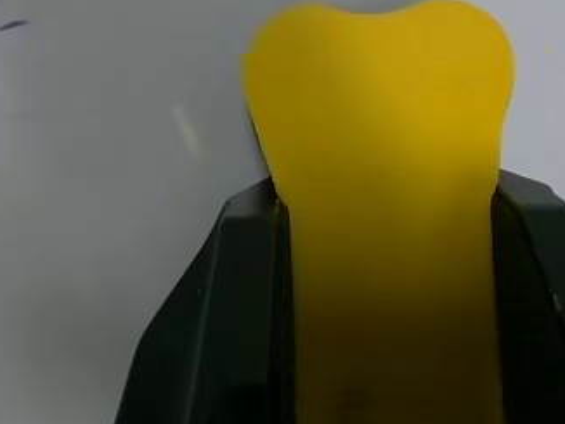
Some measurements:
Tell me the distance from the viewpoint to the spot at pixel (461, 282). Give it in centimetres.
The camera is 8.4 centimetres from the spot at pixel (461, 282).

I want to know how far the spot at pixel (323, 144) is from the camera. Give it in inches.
Estimated at 3.4 inches.

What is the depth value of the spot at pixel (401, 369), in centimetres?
The camera is 8.4 centimetres from the spot at pixel (401, 369).

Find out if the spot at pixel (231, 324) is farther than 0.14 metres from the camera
No

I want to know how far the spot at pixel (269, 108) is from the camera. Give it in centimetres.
About 8.6 centimetres from the camera.

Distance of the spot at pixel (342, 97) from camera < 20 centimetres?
Yes

